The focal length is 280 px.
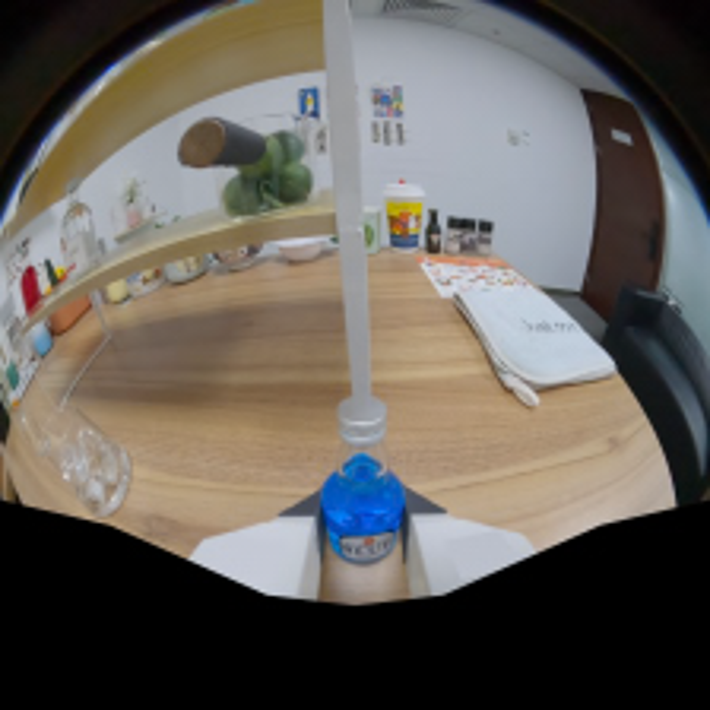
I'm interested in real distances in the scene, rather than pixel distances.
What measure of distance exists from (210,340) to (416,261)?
0.40 metres

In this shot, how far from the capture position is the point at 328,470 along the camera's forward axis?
18.6 centimetres

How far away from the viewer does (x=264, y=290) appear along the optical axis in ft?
1.45

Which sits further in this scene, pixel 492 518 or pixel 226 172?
pixel 492 518

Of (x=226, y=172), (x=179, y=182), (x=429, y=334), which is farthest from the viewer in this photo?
(x=179, y=182)

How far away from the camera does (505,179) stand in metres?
1.50

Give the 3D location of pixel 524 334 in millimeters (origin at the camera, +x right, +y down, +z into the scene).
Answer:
(192, -26, 271)

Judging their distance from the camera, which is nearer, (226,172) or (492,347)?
(226,172)

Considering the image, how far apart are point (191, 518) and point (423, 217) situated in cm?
59.9

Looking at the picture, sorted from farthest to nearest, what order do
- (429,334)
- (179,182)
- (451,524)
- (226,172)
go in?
(179,182)
(429,334)
(226,172)
(451,524)

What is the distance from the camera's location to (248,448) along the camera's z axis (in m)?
0.20

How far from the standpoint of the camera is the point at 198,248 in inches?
4.47

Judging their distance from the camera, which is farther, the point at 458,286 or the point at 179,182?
the point at 179,182

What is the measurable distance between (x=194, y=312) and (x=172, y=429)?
254 mm

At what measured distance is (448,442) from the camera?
19.8 centimetres

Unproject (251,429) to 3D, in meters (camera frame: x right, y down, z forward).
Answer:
(-0.086, 0.061, 0.216)

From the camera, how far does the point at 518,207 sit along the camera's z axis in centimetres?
163.2

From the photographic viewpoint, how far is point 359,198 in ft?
0.33

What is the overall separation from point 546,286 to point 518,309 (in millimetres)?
2415

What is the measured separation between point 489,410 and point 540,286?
8.276 feet

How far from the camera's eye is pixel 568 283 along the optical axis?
6.643 ft

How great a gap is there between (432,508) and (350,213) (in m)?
0.13

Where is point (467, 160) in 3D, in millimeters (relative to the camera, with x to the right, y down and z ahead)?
(786, -1381, 1444)
